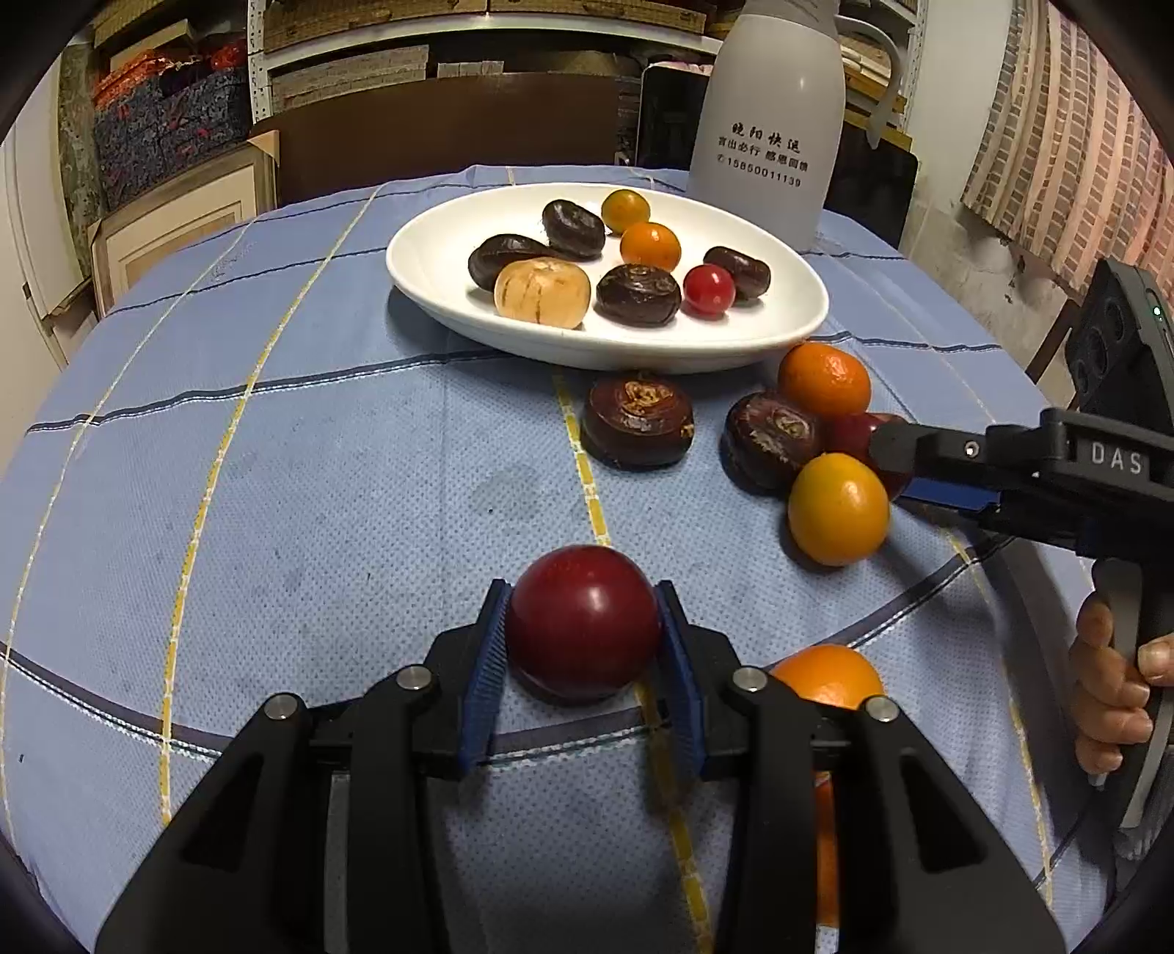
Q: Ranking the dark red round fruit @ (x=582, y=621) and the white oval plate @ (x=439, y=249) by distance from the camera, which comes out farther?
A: the white oval plate
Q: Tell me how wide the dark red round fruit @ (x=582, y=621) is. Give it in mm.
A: about 36 mm
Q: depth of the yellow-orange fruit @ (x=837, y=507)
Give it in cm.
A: about 12 cm
